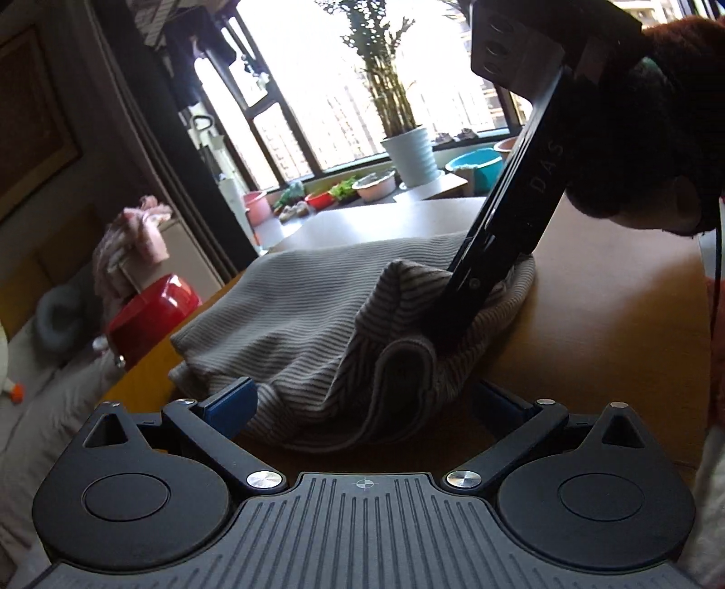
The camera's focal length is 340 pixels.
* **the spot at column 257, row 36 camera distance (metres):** 2.35
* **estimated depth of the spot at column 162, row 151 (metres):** 0.94
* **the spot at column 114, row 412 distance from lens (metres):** 0.08
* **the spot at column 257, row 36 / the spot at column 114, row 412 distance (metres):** 3.50
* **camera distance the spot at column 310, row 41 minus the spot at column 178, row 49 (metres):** 1.26
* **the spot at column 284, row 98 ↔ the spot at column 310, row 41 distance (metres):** 0.65
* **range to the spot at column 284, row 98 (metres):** 2.76
